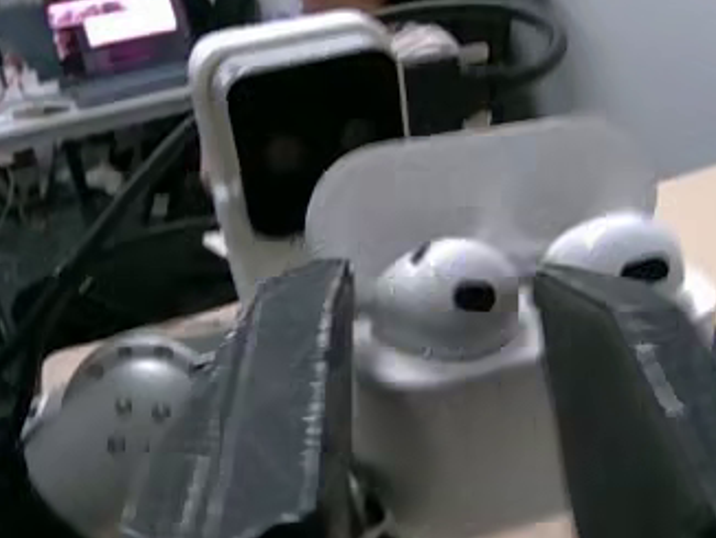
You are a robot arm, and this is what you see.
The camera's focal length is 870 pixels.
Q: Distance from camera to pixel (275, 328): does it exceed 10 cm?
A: no
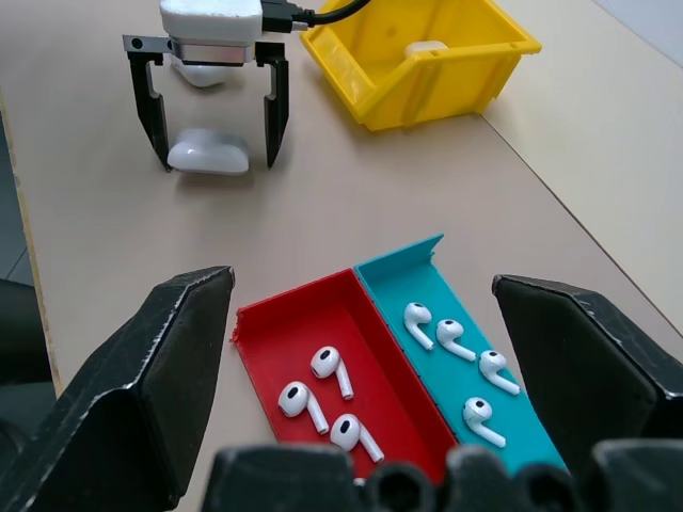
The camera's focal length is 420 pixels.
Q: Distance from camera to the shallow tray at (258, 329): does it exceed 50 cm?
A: no
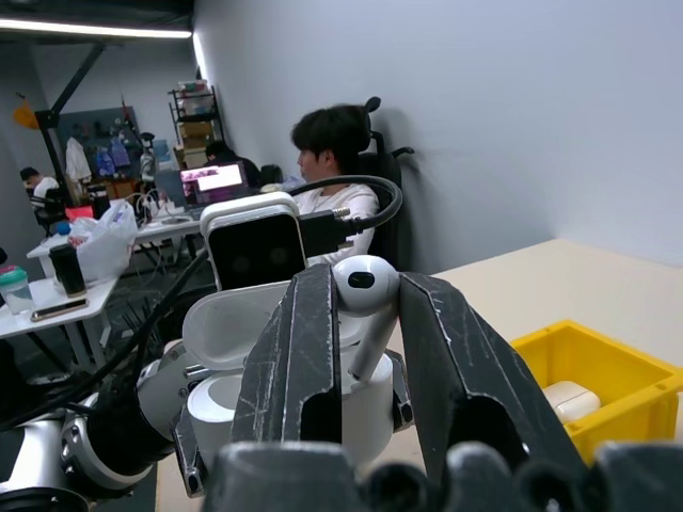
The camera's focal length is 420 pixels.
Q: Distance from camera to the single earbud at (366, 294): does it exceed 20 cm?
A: no
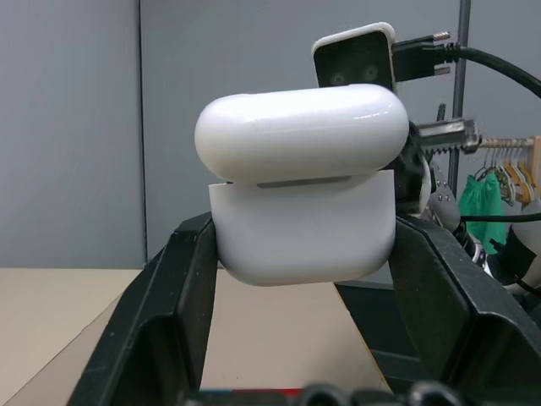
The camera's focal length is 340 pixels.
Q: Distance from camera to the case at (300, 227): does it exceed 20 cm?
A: no
